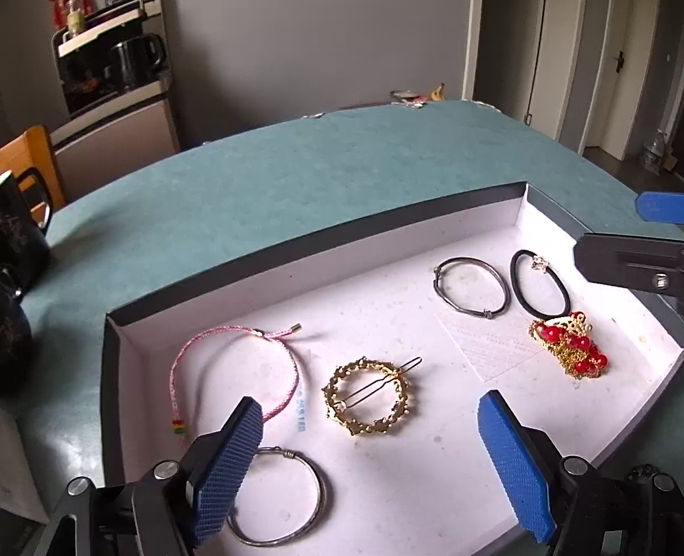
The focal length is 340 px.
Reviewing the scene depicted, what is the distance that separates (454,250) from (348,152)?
191 mm

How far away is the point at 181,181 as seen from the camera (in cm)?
35.2

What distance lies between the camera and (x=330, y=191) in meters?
0.299

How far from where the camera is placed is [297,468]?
0.433 feet

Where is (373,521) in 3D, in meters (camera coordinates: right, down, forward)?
(0.011, 0.099, 0.113)

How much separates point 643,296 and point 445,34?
5.212 feet

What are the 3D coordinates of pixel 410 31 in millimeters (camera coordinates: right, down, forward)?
(261, -1079, 1171)

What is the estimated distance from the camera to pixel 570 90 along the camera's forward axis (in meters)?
1.630

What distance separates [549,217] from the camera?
21.2 cm

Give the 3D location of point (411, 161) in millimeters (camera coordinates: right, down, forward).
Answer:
(70, -123, 337)

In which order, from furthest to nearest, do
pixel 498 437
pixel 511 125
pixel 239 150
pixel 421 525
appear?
1. pixel 511 125
2. pixel 239 150
3. pixel 421 525
4. pixel 498 437

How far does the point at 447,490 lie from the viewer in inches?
4.68

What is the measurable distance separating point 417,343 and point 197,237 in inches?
7.78

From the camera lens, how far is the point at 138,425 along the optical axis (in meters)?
0.139

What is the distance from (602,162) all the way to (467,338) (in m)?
3.137

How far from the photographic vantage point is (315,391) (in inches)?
6.27

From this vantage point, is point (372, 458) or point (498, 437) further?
point (372, 458)

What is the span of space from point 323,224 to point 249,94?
3.823 ft

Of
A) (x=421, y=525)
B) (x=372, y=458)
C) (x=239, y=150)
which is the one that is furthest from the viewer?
(x=239, y=150)

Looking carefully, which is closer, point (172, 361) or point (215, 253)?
point (172, 361)

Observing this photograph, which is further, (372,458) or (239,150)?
(239,150)

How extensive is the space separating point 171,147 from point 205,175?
65.8 centimetres

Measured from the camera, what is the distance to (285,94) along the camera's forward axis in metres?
1.203
